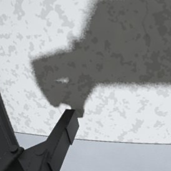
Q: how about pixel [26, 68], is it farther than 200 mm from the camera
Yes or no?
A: no
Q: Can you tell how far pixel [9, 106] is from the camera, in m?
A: 0.152 m
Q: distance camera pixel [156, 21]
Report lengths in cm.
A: 9.8 cm
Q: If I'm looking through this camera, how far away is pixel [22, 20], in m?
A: 0.117 m
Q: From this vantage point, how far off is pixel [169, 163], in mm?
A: 141 mm
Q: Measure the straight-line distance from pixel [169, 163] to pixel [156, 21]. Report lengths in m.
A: 0.099 m
